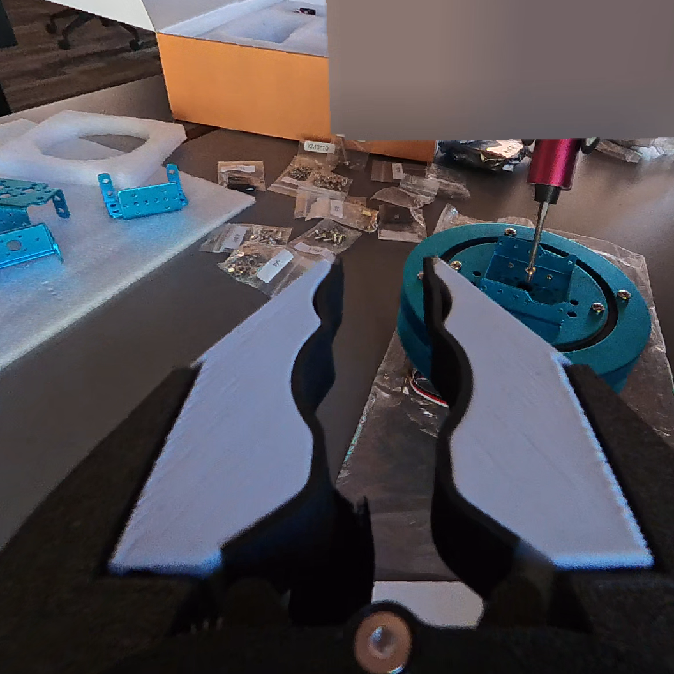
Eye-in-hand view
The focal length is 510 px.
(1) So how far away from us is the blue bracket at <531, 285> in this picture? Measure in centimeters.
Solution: around 24.3cm
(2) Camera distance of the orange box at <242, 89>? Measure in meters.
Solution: around 0.512m
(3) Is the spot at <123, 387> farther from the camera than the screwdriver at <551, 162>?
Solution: yes
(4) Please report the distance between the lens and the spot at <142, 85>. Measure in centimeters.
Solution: around 63.7cm
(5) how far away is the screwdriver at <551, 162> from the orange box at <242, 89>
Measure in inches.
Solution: around 15.4in
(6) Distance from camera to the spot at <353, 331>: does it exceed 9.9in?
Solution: yes
